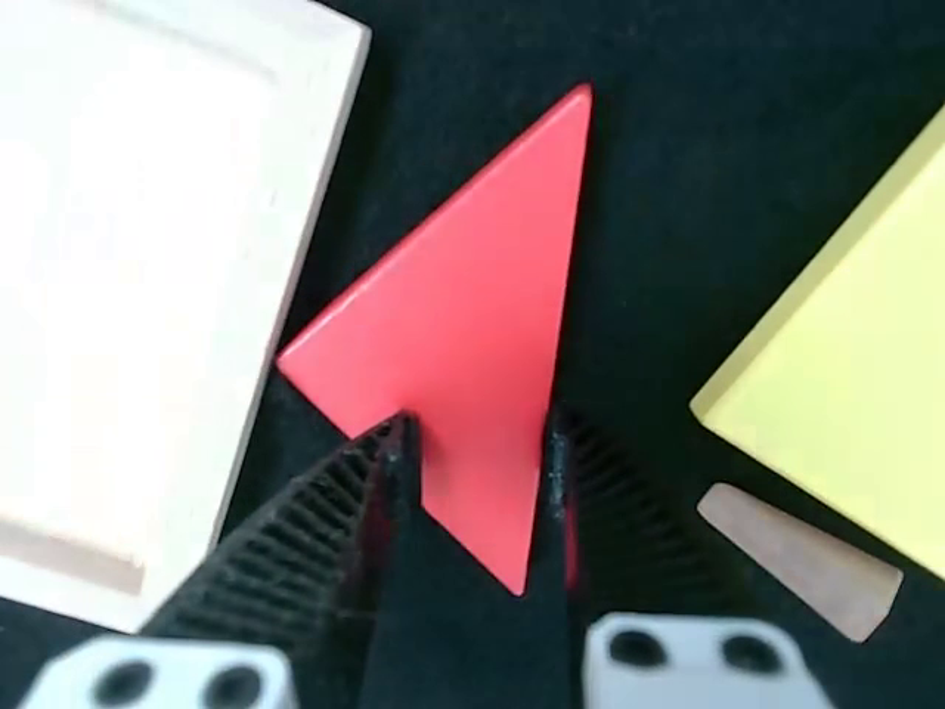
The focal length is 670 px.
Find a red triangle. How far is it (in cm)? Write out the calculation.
Location: (445, 333)
Opposite edges: (328, 308), (556, 340)
Size in the image = √((556 - 328)² + (340 - 308)²) = 230 px
Real size ≈ 4.0 cm
Depth = focal length · real size / size in the image = 670 · 4.0 / 230 = 11.7 cm
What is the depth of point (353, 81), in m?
0.102
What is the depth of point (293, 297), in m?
0.117
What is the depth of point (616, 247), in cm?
11.3
